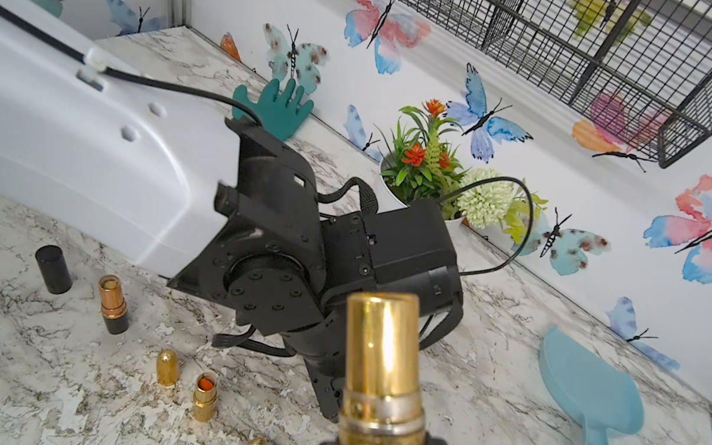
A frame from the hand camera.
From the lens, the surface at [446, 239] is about 9.1 inches away.
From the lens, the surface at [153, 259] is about 6.3 inches away.
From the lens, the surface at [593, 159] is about 22.0 inches away.
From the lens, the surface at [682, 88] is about 17.4 inches away.
